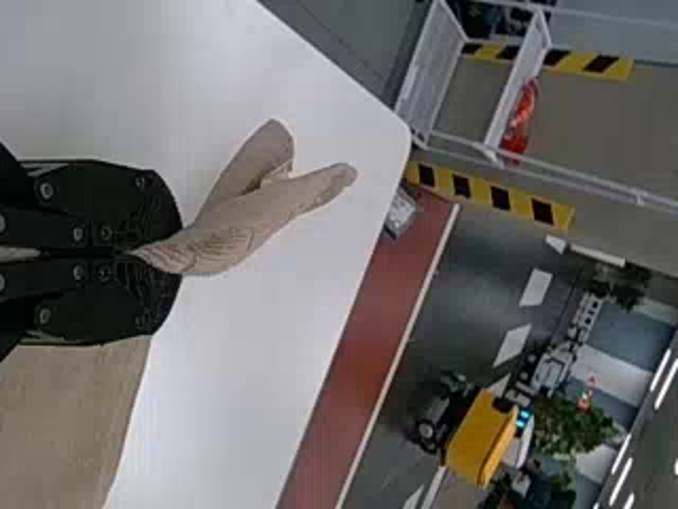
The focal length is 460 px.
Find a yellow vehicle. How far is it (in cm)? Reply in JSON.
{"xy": [469, 420], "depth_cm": 432.8}
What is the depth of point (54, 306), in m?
0.175
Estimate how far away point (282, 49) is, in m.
0.387
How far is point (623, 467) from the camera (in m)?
8.548
